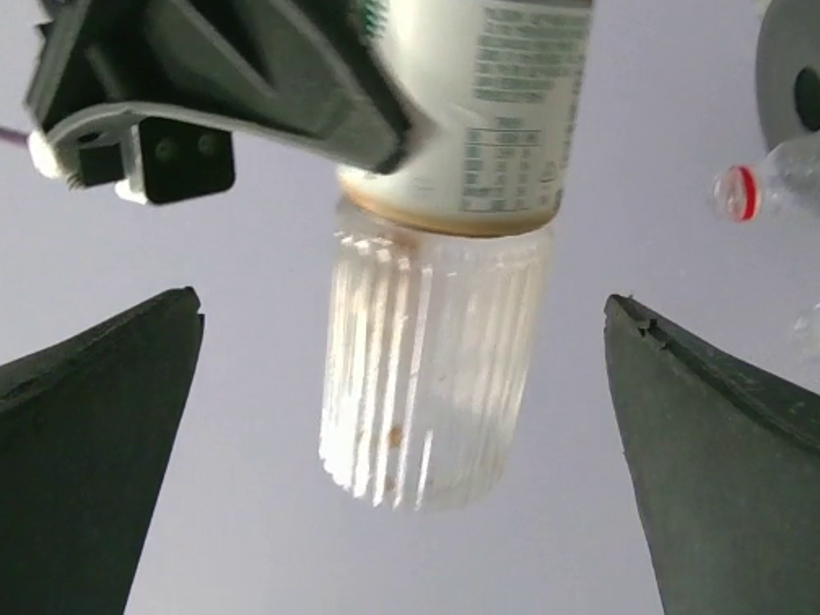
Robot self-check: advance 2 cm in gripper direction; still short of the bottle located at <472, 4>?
Yes
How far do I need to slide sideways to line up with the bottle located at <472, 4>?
Right by 1.4 cm
